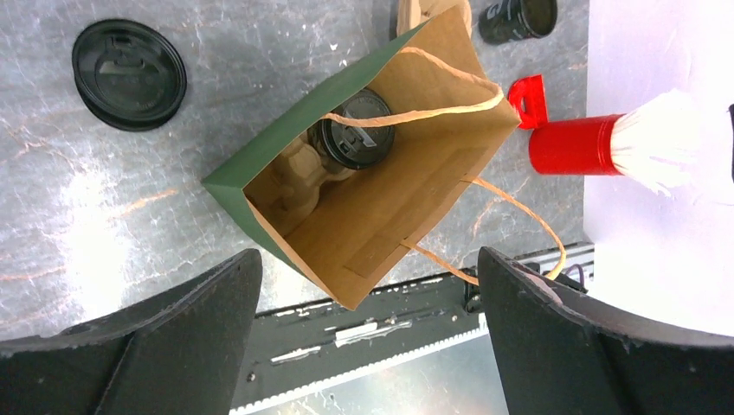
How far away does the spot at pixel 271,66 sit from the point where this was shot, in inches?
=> Approximately 18.6 inches.
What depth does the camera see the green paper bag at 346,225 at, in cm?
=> Approximately 36.5 centimetres.
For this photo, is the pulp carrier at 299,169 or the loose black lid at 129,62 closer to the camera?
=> The loose black lid.
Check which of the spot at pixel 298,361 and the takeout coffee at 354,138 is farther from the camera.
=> The spot at pixel 298,361.
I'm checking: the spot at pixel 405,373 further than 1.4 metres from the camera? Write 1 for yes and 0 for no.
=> 0
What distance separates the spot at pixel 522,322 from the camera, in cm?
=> Approximately 10.5 centimetres.
